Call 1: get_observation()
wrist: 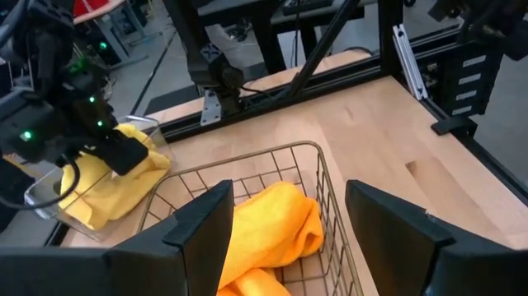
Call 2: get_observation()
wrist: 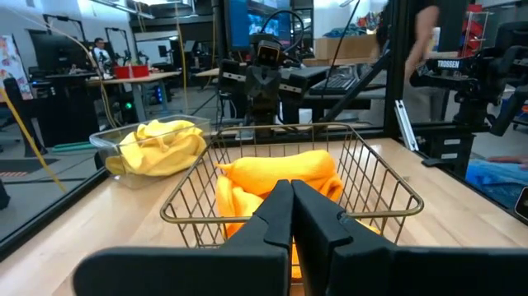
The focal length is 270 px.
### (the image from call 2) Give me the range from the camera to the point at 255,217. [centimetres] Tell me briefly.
7.4 cm.

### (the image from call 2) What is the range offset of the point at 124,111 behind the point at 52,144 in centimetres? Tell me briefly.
93.4 cm behind.

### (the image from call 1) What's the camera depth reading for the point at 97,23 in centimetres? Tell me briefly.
452.5 cm.

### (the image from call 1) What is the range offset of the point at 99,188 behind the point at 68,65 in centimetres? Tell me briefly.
15.2 cm farther.

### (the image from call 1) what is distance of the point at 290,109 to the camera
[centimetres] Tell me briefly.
Close to 62.2 cm.

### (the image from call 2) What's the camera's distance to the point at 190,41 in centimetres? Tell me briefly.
Looks like 532.9 cm.

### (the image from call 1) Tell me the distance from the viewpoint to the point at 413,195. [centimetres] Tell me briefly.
Approximately 37.5 cm.

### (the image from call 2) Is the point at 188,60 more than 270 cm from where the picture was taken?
yes

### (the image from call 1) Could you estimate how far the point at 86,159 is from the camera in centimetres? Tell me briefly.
I'd estimate 45.7 cm.

